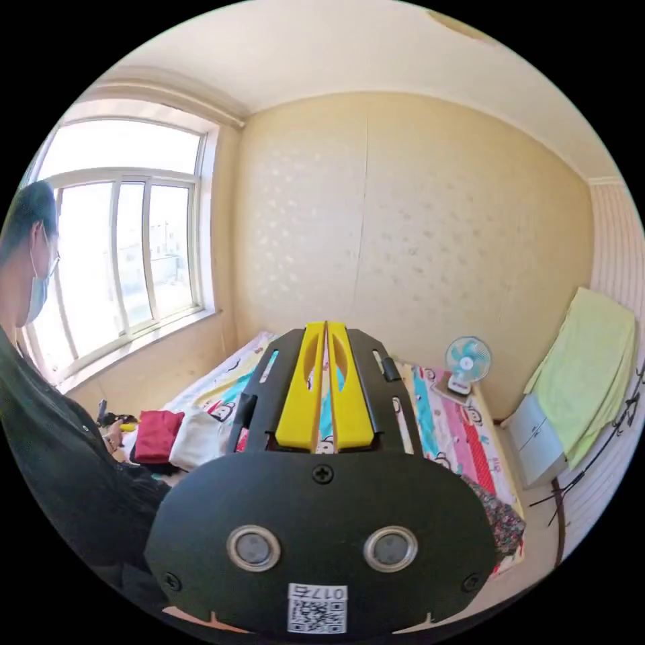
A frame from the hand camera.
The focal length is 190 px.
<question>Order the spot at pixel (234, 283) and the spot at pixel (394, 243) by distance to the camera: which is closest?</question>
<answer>the spot at pixel (394, 243)</answer>
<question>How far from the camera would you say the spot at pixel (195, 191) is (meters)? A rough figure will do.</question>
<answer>1.5 m</answer>
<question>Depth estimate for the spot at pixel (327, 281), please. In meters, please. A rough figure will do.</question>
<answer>1.7 m</answer>
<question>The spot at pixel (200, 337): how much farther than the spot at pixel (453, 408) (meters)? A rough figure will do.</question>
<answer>0.6 m</answer>
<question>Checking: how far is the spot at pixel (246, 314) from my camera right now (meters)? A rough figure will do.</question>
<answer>2.2 m</answer>
